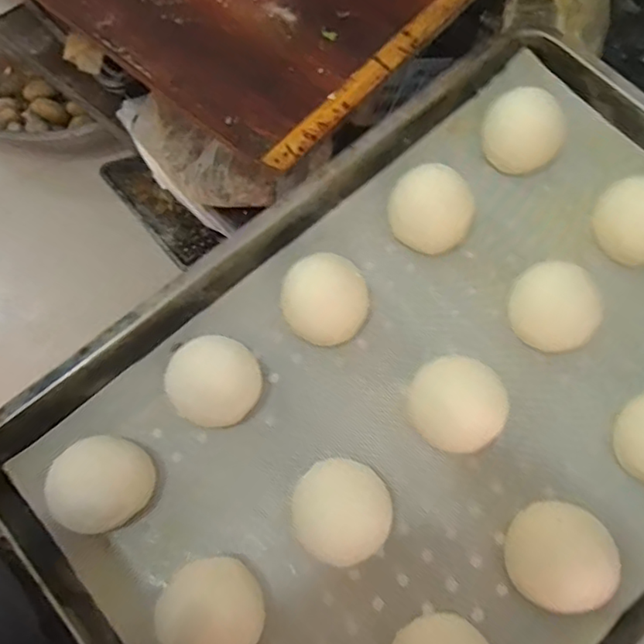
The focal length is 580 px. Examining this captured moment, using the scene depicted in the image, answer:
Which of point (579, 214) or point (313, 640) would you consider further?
point (579, 214)

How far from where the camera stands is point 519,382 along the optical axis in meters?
0.459

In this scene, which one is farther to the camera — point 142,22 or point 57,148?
point 57,148

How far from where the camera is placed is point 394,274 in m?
0.489

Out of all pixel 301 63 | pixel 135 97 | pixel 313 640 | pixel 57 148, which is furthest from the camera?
pixel 57 148

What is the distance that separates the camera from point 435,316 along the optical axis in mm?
481

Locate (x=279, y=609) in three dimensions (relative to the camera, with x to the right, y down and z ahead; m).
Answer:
(-0.030, 0.201, 0.407)

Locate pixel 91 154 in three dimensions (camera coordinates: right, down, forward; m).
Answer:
(-0.666, -0.484, 1.683)

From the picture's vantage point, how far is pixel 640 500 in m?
0.420

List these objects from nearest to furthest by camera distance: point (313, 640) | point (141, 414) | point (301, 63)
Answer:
point (313, 640), point (141, 414), point (301, 63)

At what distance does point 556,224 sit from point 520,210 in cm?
3.7

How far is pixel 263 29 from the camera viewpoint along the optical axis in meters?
0.909

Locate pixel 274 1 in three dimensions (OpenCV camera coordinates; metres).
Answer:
(-0.076, -0.513, 0.931)

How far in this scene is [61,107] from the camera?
1618mm

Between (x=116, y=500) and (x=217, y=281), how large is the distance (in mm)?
176

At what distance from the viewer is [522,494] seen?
1.411 ft

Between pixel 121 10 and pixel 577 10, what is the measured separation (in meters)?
0.761

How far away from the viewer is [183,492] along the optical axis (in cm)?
43.7

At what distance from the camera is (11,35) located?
152.7 centimetres

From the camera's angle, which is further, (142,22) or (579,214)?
(142,22)

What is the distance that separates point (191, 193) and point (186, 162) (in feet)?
0.201

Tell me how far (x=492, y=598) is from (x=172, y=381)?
0.895 ft

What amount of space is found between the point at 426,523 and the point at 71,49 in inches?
50.87
